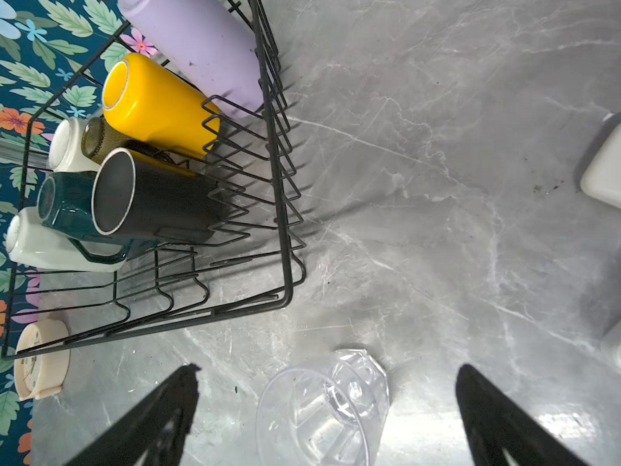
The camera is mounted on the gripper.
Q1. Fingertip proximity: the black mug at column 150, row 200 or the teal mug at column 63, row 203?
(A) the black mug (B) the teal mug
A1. (A)

